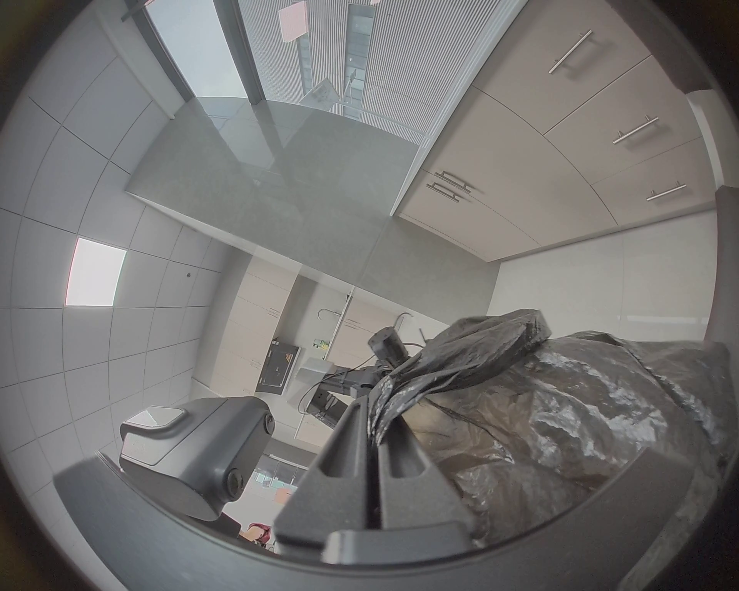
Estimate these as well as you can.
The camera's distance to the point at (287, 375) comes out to 271 centimeters.
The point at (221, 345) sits 241 centimeters from the camera.
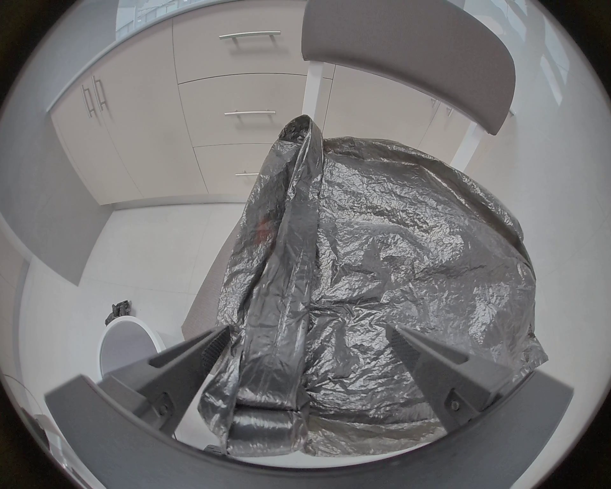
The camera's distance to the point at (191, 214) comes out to 71 centimeters.
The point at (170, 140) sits 41 centimeters from the camera.
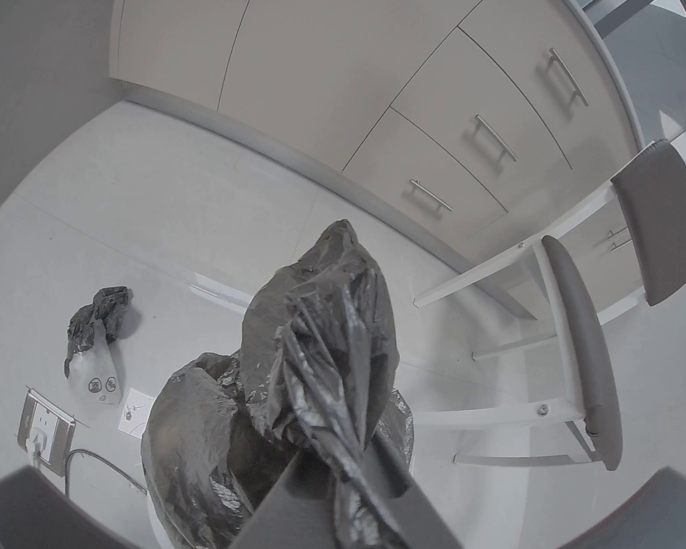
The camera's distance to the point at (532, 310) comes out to 96 centimeters.
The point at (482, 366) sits 76 centimeters from the camera.
